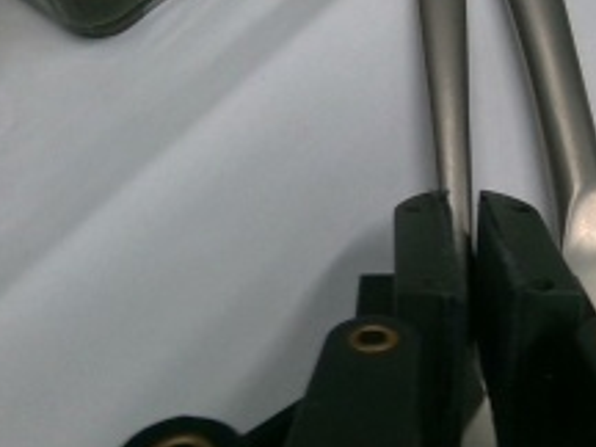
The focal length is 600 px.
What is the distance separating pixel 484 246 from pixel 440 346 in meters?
0.02

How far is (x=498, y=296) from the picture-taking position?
8.0 centimetres

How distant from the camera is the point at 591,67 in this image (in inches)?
5.07

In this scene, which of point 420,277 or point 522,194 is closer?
point 420,277

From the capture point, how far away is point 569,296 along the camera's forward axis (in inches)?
2.82

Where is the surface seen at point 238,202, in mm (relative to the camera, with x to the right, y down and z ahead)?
(-11, -4, 125)

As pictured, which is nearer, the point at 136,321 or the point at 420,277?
the point at 420,277

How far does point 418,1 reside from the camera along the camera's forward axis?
0.466 ft

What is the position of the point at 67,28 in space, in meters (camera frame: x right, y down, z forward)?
(-0.051, -0.044, 0.146)

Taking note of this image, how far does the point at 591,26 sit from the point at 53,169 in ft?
0.41

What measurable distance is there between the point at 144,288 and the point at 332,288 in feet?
0.12

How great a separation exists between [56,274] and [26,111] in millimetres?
39

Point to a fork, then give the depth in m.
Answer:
(442, 53), 0.130 m

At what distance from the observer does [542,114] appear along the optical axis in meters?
0.12

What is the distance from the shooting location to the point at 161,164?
0.428ft

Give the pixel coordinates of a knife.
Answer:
[555, 84]

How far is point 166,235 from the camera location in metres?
0.12

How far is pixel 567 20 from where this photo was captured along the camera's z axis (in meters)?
0.13

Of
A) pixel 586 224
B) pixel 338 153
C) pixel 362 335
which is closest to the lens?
pixel 362 335
